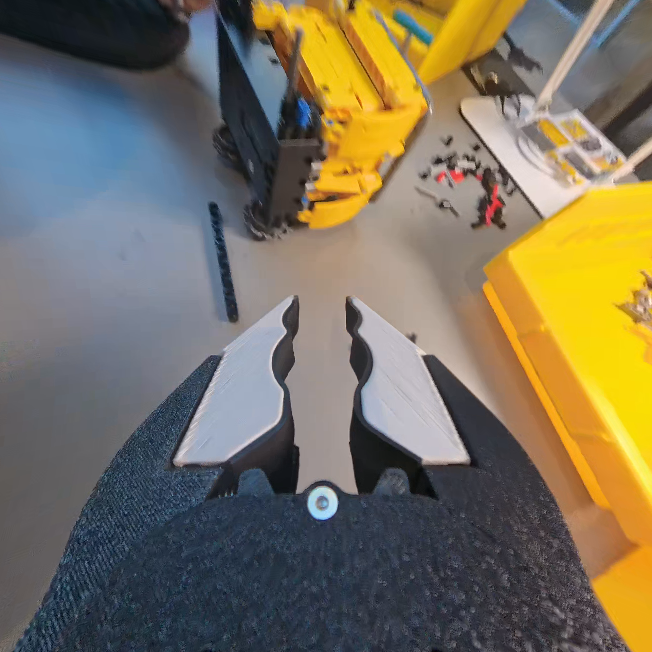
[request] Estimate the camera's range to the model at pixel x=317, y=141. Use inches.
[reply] The camera sees the model at pixel x=317, y=141 at a depth of 5.8 in.
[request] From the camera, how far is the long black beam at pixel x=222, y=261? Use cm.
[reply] In camera coordinates, the long black beam at pixel x=222, y=261 has a depth of 20.3 cm.
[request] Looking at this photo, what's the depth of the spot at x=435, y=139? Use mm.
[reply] The depth of the spot at x=435, y=139 is 329 mm.
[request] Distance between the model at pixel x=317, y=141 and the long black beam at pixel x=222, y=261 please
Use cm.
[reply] A straight line from the model at pixel x=317, y=141 to the long black beam at pixel x=222, y=261 would be 10.4 cm long.
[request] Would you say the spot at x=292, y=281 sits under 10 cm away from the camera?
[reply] No
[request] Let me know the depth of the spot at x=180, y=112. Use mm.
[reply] The camera is separated from the spot at x=180, y=112 by 259 mm.
